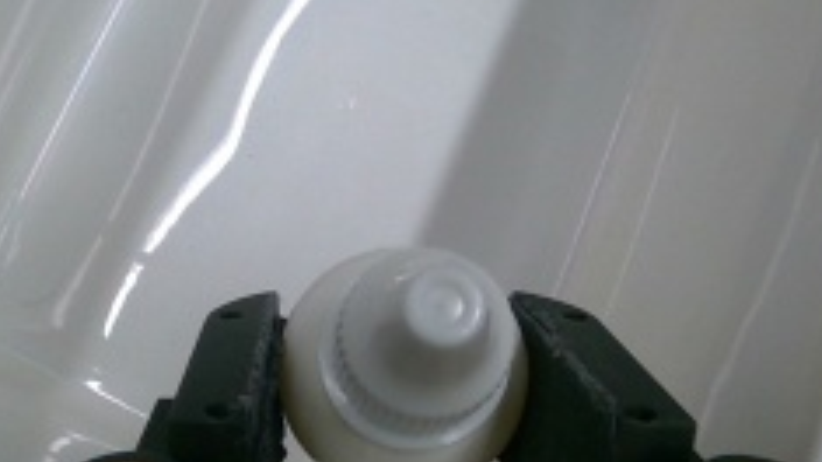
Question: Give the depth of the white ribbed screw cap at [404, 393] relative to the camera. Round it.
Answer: The white ribbed screw cap at [404, 393] sits about 8 cm away.

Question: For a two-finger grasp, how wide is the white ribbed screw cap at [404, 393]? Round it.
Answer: I'd estimate 2 cm.

